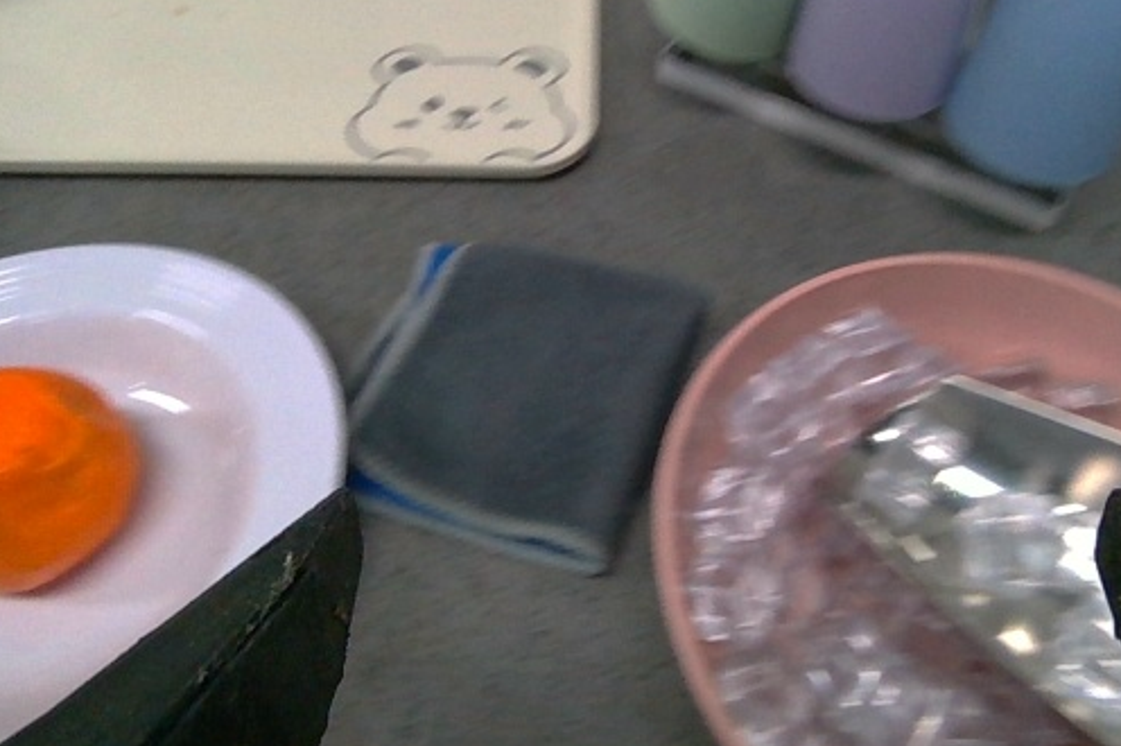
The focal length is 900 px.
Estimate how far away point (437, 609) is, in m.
0.315
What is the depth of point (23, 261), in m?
0.377
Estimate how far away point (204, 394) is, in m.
0.357
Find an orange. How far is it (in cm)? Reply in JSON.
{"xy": [25, 460], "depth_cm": 28.0}
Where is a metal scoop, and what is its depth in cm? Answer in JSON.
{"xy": [979, 487], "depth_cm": 26.4}
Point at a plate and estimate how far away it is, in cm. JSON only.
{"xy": [215, 367], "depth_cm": 35.4}
